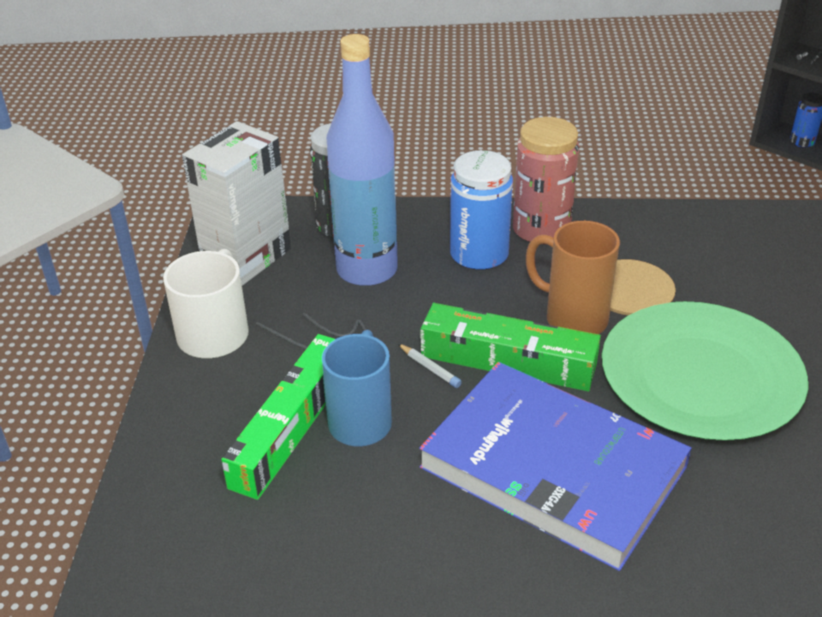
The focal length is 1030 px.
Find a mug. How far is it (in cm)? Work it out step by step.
Position in the image: (358, 397)
Edge pixels: (353, 335), (363, 445)
Span in the image = √((363 - 353)² + (445 - 335)²) = 110 px
Physical span ≈ 11.3 cm
Depth = focal length × physical span / span in the image = 1030 × 11.3 / 110 = 105.8 cm
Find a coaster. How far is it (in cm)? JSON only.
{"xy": [640, 287], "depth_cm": 123.9}
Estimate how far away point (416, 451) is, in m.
1.05
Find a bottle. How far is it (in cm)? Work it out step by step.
Position in the image: (361, 175)
Edge pixels: (328, 160), (393, 158)
Span in the image = √((393 - 328)² + (160 - 158)²) = 65 px
Physical span ≈ 7.3 cm
Depth = focal length × physical span / span in the image = 1030 × 7.3 / 65 = 115.7 cm
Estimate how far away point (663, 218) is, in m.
1.36
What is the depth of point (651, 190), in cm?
282.7
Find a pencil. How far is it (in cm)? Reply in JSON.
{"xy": [431, 366], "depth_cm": 113.1}
